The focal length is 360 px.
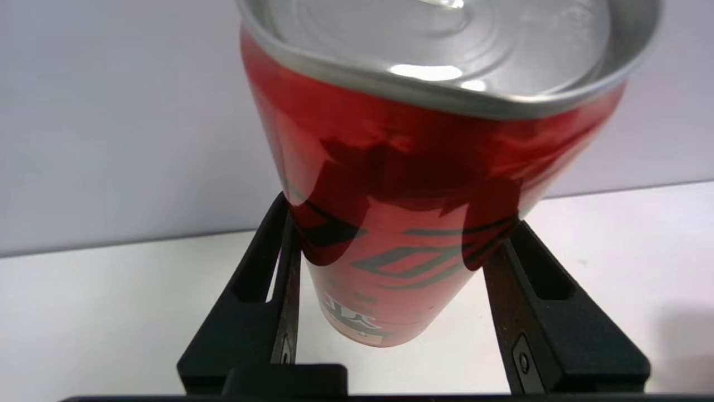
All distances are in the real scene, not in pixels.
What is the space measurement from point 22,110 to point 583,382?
9.40 inches

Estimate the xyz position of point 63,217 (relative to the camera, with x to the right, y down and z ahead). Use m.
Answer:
(-0.191, 0.009, 0.232)

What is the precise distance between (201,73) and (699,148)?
0.346 metres

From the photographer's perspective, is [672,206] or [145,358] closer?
[145,358]

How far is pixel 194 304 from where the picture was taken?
0.239m

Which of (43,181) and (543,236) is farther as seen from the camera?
(543,236)

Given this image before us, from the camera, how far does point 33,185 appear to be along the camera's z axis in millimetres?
207

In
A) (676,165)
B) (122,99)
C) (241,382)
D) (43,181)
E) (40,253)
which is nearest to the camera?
(241,382)

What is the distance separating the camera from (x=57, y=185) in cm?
21.0

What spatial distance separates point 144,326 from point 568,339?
0.244m

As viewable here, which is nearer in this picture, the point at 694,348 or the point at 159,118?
the point at 159,118

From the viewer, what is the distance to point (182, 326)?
0.231 m

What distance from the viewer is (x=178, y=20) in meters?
0.146

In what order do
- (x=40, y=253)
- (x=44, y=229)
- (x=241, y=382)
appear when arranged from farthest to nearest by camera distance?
(x=40, y=253) > (x=44, y=229) > (x=241, y=382)

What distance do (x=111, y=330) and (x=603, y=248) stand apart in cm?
34.7

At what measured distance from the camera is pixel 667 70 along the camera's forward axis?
0.667 feet

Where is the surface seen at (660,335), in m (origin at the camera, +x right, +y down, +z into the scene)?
(0.195, 0.085, 0.228)

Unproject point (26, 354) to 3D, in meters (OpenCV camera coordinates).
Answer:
(-0.204, 0.093, 0.220)

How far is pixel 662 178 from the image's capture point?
0.293 meters

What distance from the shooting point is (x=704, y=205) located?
0.953 feet

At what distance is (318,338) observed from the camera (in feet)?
0.745

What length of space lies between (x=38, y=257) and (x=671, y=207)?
49.1 cm

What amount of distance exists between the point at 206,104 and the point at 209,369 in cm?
14.5
